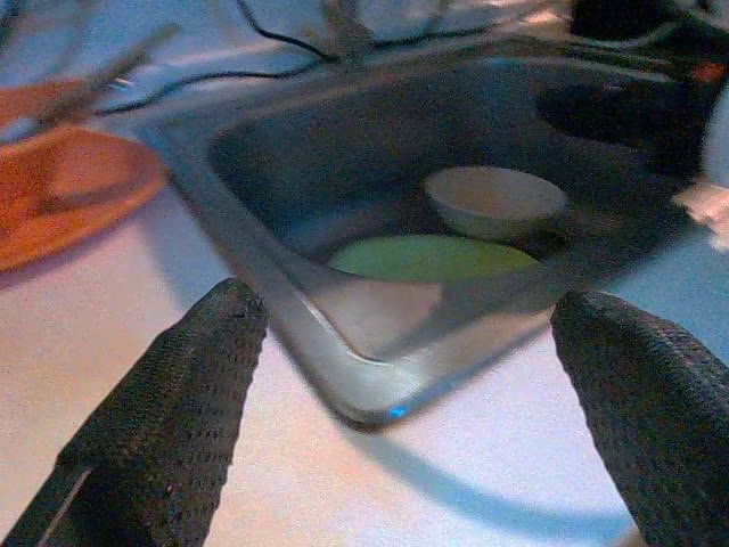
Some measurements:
camera depth of point (x=419, y=362) (centimeters) = 19.4
camera depth of point (x=697, y=349) (centimeters) = 6.9
camera depth of point (x=163, y=429) (centimeters) = 6.0
camera depth of point (x=309, y=499) (centimeters) = 15.4
camera depth of point (x=119, y=245) (centimeters) = 28.8
camera depth of point (x=436, y=483) (centimeters) = 15.6
range to point (x=338, y=230) (centimeters) = 56.2
measured distance point (x=338, y=230) to point (x=119, y=245) (centimeters) = 30.2
